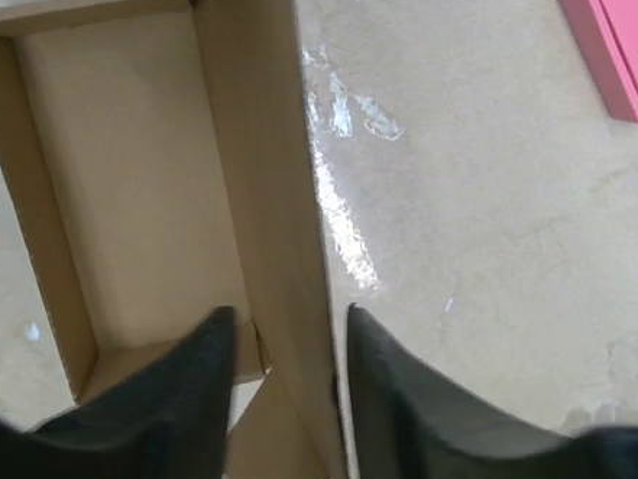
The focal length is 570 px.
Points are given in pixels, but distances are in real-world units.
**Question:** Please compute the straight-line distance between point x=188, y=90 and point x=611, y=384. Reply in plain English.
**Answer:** The vector from point x=188, y=90 to point x=611, y=384 has a length of 0.324 metres.

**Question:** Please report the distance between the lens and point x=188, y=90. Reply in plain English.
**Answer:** Along the camera's viewing axis, point x=188, y=90 is 0.282 metres out.

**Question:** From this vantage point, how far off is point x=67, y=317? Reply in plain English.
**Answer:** The estimated depth of point x=67, y=317 from the camera is 0.278 metres.

